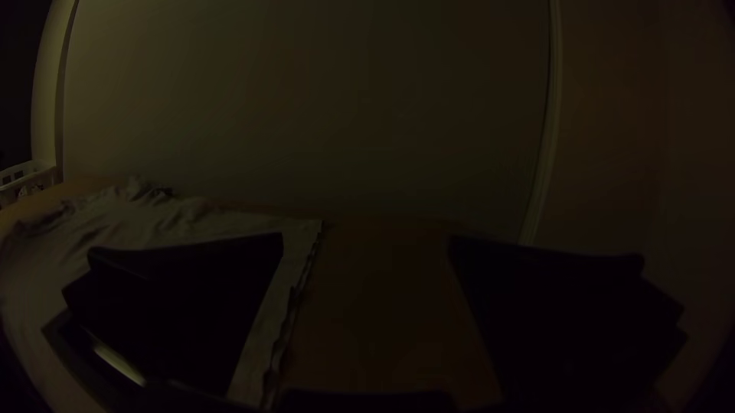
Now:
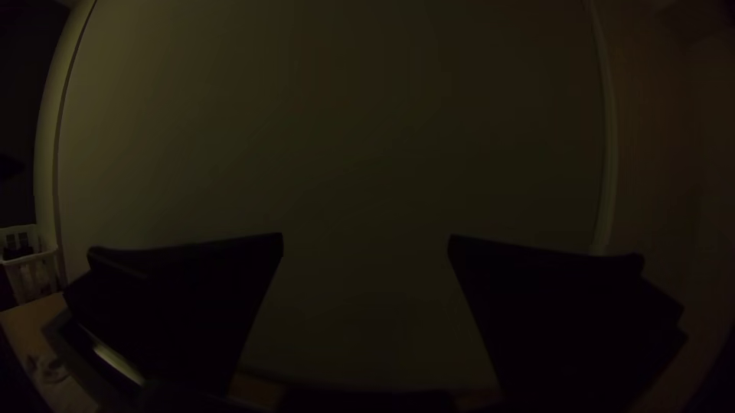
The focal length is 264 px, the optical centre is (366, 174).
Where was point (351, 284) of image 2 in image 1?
[338, 91]
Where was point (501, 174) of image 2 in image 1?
[452, 17]
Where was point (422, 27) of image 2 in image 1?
out of view
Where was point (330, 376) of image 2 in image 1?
[316, 196]
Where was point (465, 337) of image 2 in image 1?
[436, 150]
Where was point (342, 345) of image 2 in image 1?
[328, 154]
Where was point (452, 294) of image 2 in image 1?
[421, 103]
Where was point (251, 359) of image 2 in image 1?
[244, 190]
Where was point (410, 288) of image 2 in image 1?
[385, 94]
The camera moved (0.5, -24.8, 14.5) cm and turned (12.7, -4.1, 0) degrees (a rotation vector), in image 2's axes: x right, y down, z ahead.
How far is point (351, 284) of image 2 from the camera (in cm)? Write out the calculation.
Same point in image 1: (338, 91)
Lens distortion: too large to triangulate
Depth ~ 43.3 cm
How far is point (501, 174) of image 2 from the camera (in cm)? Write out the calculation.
Same point in image 1: (452, 17)
Lens distortion: too large to triangulate
Depth ~ 41.6 cm
